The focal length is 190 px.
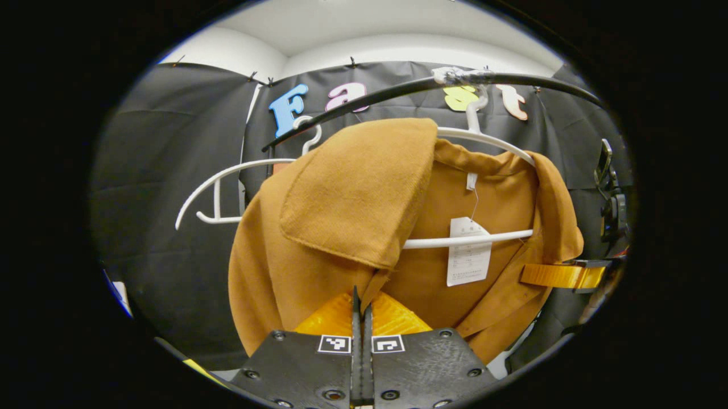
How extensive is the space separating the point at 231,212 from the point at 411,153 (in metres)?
0.883

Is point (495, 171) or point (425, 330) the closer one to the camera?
point (425, 330)

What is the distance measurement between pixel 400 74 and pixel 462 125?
0.422 m

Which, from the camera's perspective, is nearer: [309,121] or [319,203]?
[319,203]

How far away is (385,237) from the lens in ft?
0.278

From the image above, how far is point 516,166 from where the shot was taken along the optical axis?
0.133 meters

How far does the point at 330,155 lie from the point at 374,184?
2.8cm

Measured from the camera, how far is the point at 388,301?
106 mm

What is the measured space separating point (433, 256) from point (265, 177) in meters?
0.838

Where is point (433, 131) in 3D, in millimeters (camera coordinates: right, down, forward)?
(42, -55, 101)

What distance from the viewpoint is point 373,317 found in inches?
3.48

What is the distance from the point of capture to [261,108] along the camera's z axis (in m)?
0.759

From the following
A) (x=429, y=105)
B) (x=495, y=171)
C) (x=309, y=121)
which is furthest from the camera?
(x=429, y=105)

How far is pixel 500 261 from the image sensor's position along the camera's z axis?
149 mm

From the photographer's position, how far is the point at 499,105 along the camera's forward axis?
1.716 feet

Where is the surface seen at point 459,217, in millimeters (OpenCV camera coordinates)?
(81, 9, 147)

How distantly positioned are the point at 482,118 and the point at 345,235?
80.9 centimetres

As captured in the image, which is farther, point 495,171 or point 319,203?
point 495,171

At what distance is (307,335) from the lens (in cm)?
6.0

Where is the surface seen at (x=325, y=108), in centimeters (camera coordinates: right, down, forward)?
(-19.5, -52.4, 71.7)

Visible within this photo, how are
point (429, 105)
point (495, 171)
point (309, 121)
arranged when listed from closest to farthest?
1. point (495, 171)
2. point (309, 121)
3. point (429, 105)

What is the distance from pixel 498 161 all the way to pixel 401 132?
0.111 m

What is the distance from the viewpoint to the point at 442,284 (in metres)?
0.146
